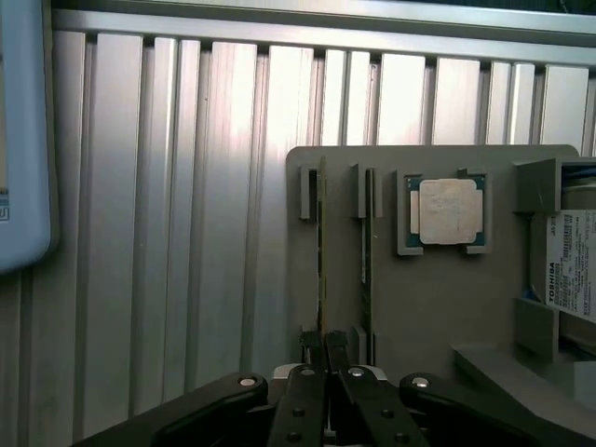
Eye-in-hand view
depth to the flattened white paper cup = not visible
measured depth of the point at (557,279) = 8.9 inches
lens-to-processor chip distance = 9.5 inches
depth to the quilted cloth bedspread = no quilted cloth bedspread in this image
